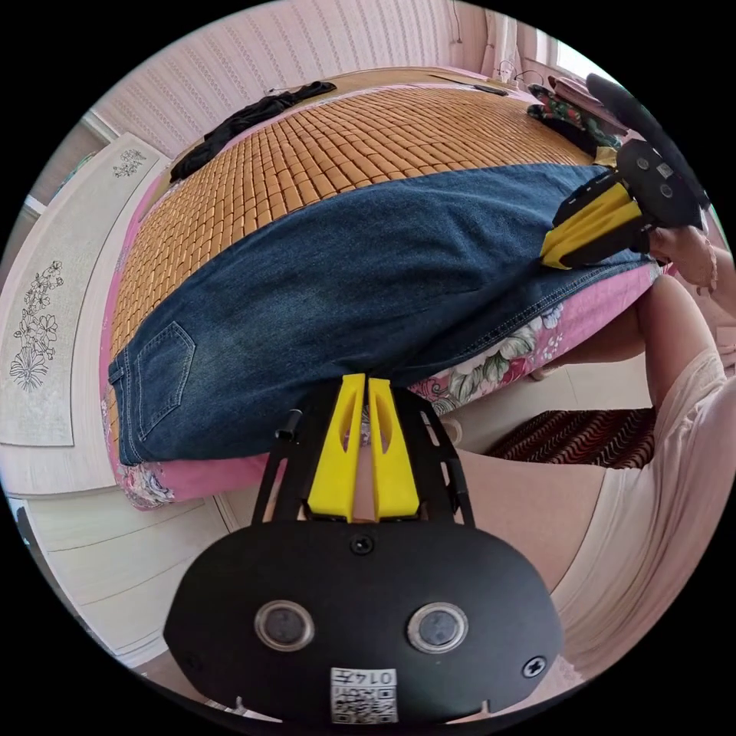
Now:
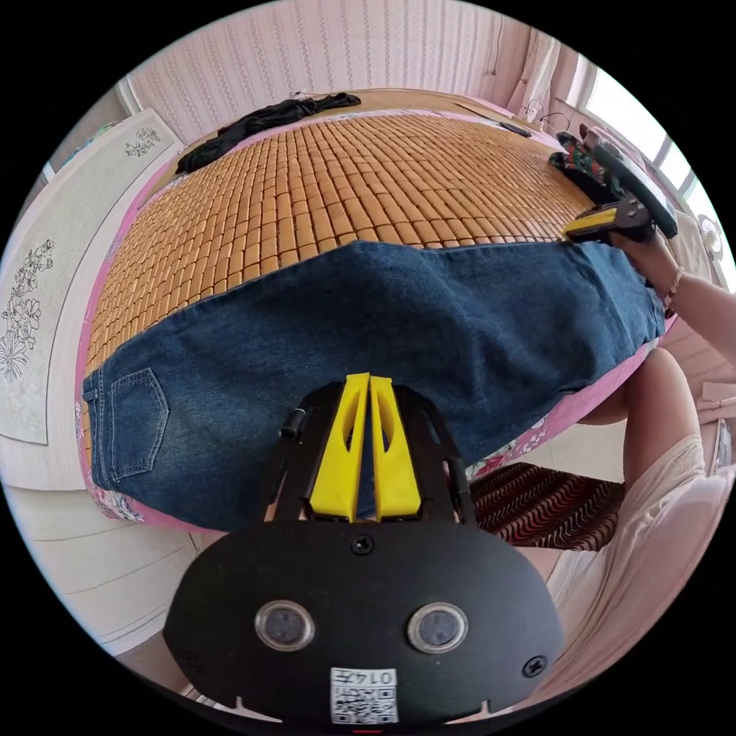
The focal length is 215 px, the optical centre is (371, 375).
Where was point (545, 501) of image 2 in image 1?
[578, 437]
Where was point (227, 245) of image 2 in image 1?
[239, 219]
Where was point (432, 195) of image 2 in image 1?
[417, 150]
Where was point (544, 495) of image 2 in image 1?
[576, 433]
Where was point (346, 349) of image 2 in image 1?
[359, 264]
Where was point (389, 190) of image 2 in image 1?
[378, 151]
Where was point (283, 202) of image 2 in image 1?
[284, 176]
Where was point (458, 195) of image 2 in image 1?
[441, 147]
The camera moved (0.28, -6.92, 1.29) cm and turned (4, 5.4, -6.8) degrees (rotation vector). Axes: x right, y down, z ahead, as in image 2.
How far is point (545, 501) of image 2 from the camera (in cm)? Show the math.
In image 1: (578, 437)
Lens distortion: too large to triangulate
Depth ≈ 31.8 cm
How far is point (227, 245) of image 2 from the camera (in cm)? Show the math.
In image 1: (239, 219)
Lens distortion: too large to triangulate
Depth ≈ 23.1 cm
